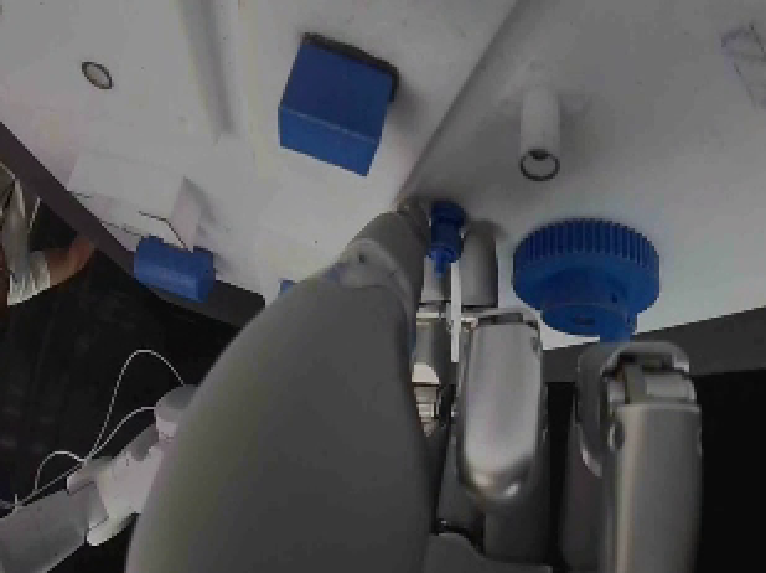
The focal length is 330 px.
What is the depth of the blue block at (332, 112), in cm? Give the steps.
Actual size ≈ 2.0 cm
Edges: (317, 156), (354, 54)
Apparent size = √((354 - 317)² + (156 - 54)²) = 109 px
Depth = focal length × actual size / apparent size = 330 × 2.0 / 109 = 6.1 cm
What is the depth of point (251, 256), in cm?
22.0
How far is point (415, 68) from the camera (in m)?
0.06
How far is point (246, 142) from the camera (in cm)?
10.8
